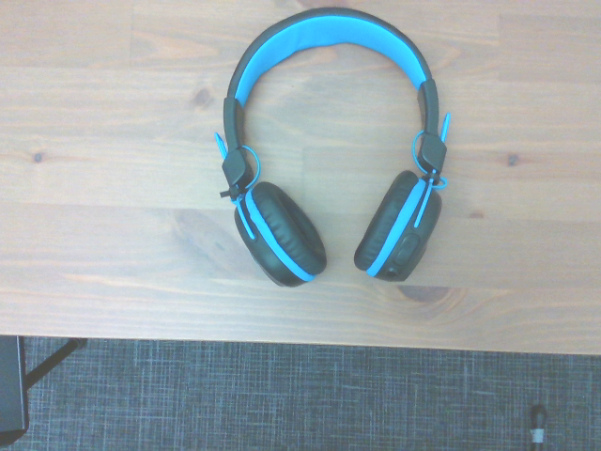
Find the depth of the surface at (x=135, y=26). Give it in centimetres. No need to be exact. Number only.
38

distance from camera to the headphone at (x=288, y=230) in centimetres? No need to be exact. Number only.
32

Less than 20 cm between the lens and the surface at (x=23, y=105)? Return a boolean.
false

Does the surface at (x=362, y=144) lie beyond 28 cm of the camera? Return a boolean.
true

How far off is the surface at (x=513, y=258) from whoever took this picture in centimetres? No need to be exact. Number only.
38

